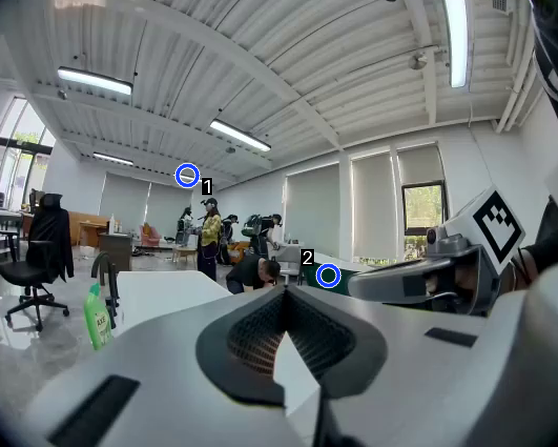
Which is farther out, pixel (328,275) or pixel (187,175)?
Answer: pixel (187,175)
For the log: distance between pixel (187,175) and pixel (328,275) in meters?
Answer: 4.5 m
